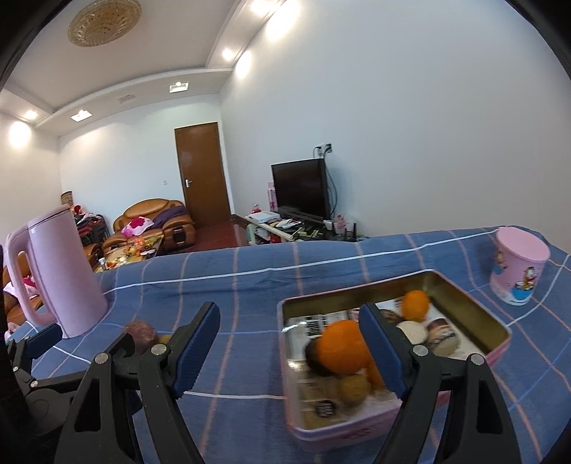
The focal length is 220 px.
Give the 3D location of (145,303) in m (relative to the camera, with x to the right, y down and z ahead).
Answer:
(-0.237, 0.096, 0.300)

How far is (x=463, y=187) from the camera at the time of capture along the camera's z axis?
0.75 metres

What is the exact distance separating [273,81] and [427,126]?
178.4cm

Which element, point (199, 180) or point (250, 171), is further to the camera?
point (199, 180)

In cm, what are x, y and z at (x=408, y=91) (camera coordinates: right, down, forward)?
(63.6, -81.3, 80.9)

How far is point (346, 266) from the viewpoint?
0.29m

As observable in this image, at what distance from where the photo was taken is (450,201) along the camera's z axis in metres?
0.83

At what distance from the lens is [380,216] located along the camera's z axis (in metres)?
1.28

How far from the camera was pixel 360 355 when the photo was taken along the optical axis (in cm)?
14.7

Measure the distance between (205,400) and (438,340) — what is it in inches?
8.65

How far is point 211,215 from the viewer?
4196 mm

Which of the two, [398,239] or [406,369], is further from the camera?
[398,239]

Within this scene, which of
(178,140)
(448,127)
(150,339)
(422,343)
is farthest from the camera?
(178,140)

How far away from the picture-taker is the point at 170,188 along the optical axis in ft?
11.96

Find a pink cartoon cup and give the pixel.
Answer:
(519, 268)

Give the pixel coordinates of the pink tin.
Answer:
[392,418]

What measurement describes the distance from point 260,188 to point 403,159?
6.903ft

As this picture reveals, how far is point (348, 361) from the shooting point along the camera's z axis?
0.15 meters

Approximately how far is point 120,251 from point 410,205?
2.42 meters
